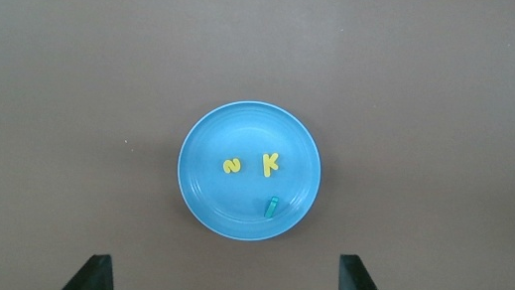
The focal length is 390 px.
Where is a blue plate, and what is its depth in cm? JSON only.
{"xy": [249, 197], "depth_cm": 55.8}
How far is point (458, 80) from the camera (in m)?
0.541
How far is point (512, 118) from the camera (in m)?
0.544
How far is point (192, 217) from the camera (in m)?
0.568
